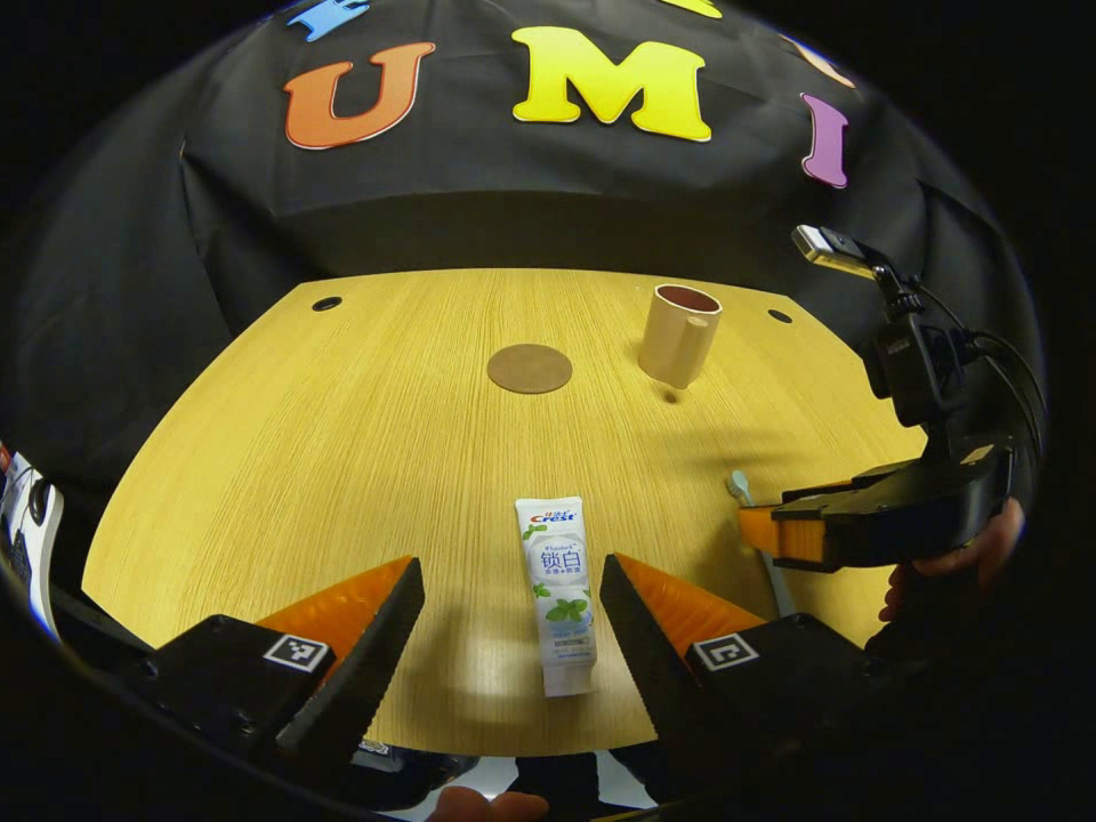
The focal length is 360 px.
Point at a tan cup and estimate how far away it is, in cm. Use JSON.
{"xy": [682, 327], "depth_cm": 28.5}
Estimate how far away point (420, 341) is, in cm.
38.5
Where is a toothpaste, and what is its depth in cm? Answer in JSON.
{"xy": [549, 517], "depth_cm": 21.4}
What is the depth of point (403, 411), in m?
0.300
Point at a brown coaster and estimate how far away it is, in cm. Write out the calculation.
Location: (529, 369)
Edge pixels: (488, 368), (571, 368)
Size in pixels = 571 − 488 = 83 px
Actual size ≈ 8.1 cm
Distance from the camera = focal length × actual size ÷ size in pixels = 360 × 8.1 ÷ 83 = 35.1 cm
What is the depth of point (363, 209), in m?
0.456
